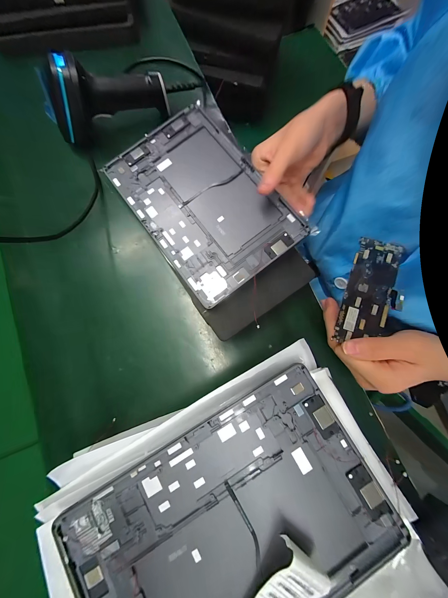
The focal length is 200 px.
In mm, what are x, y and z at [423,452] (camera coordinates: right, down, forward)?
(477, 366, 485)

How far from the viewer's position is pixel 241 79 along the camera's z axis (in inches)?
19.92

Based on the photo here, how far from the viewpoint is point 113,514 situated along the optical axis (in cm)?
17.4

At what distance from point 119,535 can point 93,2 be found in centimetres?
74.1

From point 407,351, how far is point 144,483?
26.9cm

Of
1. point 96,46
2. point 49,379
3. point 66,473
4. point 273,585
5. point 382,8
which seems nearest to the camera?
point 273,585

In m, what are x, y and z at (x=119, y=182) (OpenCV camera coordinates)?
(-0.149, -0.166, 0.289)

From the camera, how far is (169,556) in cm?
16.9

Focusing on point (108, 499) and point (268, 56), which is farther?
point (268, 56)

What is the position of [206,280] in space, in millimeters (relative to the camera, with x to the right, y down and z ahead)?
(-22, -24, 261)

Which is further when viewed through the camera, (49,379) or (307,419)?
(49,379)

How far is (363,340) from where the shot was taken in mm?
199

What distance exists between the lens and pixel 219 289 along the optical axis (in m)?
0.26

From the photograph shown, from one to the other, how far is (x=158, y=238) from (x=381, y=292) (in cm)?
27.2

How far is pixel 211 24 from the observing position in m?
0.45

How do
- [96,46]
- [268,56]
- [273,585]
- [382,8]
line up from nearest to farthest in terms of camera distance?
[273,585], [96,46], [268,56], [382,8]

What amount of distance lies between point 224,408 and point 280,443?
2.43 inches

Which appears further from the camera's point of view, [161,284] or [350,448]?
[161,284]

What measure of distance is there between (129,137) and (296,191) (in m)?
0.30

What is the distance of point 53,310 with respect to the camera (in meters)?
0.27

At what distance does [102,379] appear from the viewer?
10.28 inches

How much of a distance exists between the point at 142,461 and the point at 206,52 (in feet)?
2.60

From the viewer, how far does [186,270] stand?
26.4 cm
